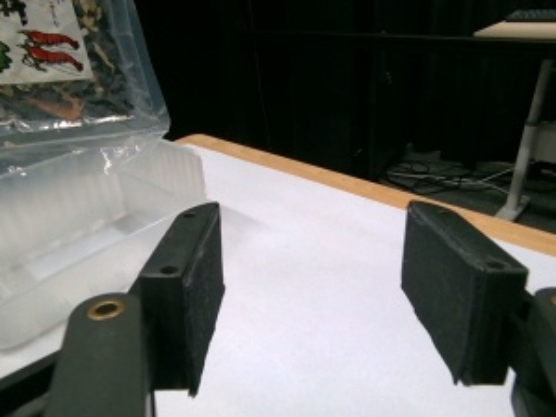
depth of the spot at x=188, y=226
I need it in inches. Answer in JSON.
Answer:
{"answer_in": 3.5}
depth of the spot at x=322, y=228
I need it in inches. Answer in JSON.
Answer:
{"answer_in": 17.2}
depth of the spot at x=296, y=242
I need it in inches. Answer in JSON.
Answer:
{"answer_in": 16.4}
